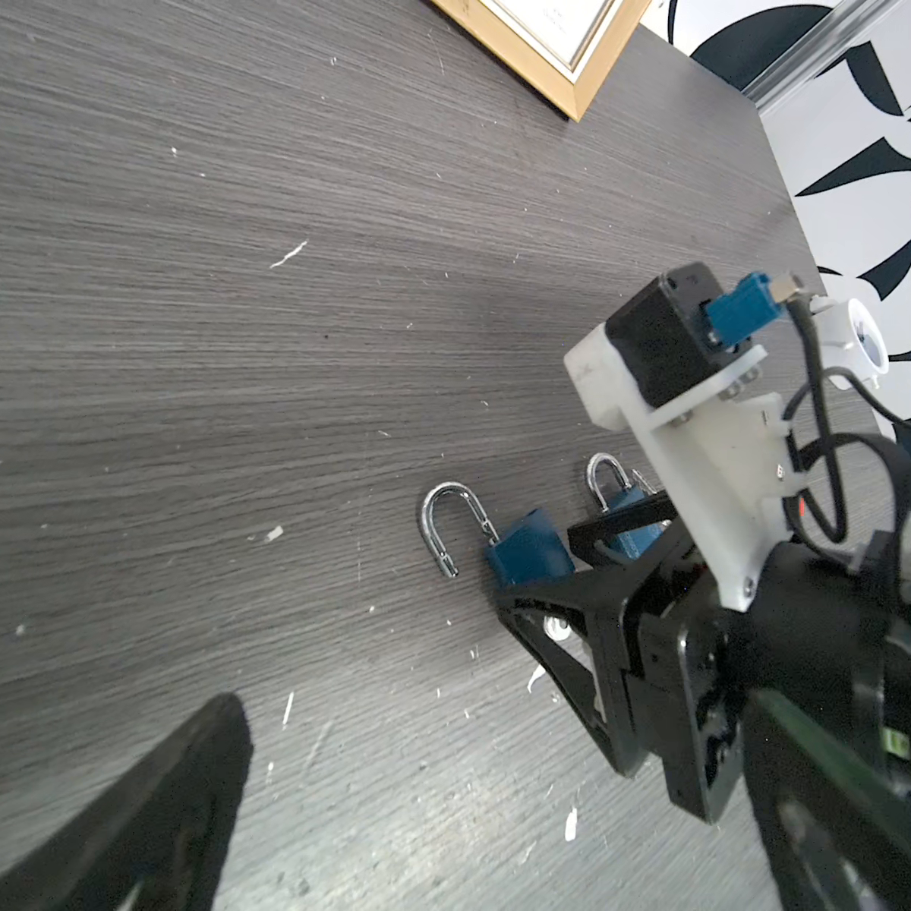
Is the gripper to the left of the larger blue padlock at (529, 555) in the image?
yes
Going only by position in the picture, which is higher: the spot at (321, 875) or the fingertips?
the fingertips
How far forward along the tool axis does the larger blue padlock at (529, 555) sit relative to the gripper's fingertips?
roughly 12.5 cm
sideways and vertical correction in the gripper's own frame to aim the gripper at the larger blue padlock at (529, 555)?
right by 2.1 cm, down by 6.3 cm
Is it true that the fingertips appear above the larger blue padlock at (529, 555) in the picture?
no
